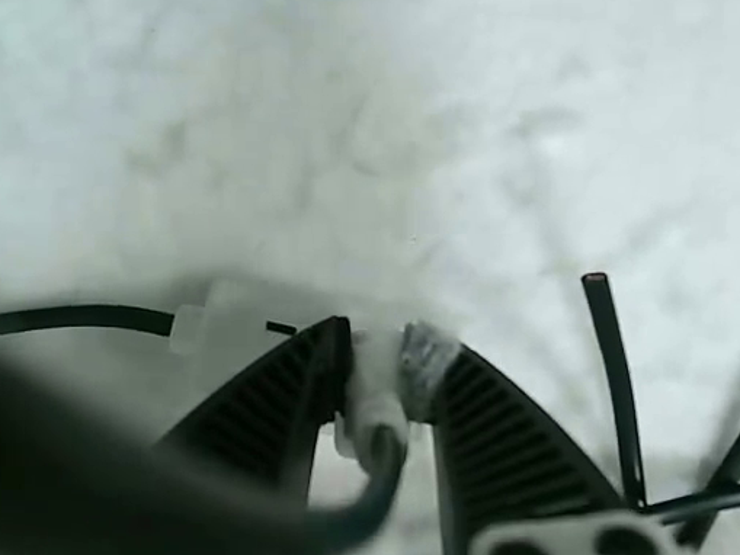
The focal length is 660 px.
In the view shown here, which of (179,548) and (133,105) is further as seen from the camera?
(133,105)

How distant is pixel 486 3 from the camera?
0.591ft

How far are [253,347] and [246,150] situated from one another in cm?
5.2

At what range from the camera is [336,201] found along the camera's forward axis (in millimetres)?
174

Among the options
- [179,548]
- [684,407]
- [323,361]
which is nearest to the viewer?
[179,548]

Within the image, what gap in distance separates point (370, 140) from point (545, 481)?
0.109 meters

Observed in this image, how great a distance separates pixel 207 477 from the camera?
91mm

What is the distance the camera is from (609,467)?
169 millimetres

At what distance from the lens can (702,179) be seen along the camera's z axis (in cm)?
17.5

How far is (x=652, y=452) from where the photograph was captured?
0.169 meters

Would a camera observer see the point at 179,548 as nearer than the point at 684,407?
Yes

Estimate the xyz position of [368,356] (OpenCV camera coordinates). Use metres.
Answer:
(0.000, 0.015, 0.129)

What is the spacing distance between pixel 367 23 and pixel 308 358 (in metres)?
0.102

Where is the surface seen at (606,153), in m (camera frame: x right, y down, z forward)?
(0.064, -0.034, 0.176)

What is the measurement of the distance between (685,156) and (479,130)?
0.184ft

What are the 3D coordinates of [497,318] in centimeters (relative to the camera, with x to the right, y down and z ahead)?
(3.3, 1.1, 17.2)

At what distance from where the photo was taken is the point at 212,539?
0.260 ft

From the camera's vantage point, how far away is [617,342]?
0.170 m

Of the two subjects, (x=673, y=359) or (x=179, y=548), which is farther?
(x=673, y=359)

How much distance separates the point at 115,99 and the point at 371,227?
0.249 feet

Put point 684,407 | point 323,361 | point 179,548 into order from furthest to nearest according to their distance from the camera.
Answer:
1. point 684,407
2. point 323,361
3. point 179,548

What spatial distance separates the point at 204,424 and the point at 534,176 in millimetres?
112

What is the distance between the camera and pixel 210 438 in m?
0.100
